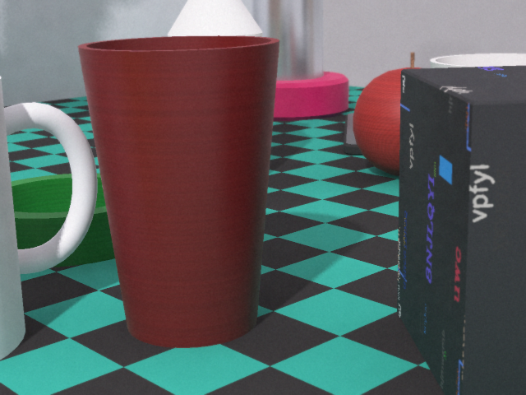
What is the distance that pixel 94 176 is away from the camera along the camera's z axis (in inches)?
13.82

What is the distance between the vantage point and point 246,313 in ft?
1.07

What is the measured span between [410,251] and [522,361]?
0.234 feet

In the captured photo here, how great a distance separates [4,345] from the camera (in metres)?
0.31

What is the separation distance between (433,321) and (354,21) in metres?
3.52

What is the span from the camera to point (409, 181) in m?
0.31

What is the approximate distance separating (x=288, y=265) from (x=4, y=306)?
14.1 centimetres

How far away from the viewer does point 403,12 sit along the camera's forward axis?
3.79m

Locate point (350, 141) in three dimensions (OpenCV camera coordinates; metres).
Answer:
(0.067, -0.043, 0.661)

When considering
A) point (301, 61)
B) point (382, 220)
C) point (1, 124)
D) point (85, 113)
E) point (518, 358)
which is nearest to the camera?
point (518, 358)

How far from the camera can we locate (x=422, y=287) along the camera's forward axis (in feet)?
0.99

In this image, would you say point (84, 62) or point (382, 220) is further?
point (382, 220)

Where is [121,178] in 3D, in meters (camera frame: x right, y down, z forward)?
(-0.050, -0.006, 0.303)

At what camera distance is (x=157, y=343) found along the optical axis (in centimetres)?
32.0

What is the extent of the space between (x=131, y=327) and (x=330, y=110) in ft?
1.71

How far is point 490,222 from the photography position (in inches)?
9.61

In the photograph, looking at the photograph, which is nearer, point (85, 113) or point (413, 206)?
point (413, 206)
